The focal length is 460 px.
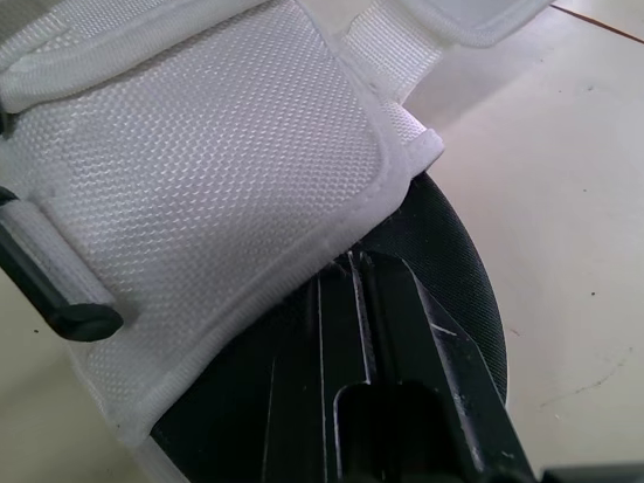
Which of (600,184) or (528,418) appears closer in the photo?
(528,418)

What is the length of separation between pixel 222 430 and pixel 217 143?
51mm

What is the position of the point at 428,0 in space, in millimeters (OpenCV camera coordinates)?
(26, -60, 113)

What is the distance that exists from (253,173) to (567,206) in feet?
0.399

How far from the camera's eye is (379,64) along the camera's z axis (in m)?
0.110

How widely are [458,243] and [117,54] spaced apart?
8.1cm

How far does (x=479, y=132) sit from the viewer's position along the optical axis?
18.2 cm

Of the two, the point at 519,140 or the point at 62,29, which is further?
the point at 519,140

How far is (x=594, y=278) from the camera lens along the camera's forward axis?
0.138 metres

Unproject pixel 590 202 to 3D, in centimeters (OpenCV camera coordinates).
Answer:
(9.3, -1.3, 15.9)

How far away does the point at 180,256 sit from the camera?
0.078 m

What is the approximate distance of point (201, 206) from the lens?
0.260 feet

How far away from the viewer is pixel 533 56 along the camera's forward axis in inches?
8.74

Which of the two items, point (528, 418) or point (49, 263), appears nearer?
point (49, 263)

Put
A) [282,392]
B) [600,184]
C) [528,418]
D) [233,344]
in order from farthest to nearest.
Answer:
1. [600,184]
2. [528,418]
3. [233,344]
4. [282,392]

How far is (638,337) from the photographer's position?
0.416ft

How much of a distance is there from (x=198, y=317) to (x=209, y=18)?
0.204 ft

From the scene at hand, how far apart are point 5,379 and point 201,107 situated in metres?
0.082

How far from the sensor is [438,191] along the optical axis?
0.110 meters

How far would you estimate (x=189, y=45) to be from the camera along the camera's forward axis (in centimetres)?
9.5

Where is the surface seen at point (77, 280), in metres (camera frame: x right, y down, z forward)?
(-0.040, 0.006, 0.074)

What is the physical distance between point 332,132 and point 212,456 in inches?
2.56

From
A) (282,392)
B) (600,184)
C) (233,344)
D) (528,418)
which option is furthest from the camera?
(600,184)
